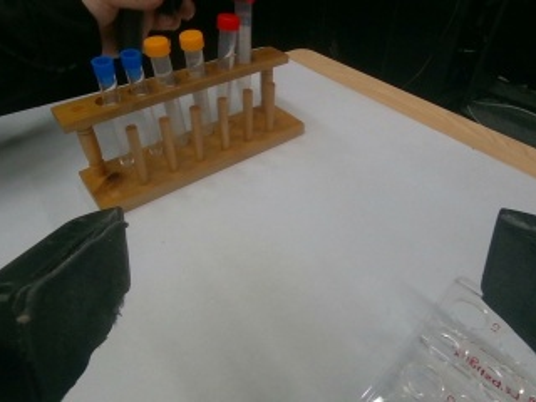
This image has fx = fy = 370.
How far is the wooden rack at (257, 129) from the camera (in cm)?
37.2
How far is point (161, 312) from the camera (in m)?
0.26
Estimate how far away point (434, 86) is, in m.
1.47
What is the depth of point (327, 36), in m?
1.55
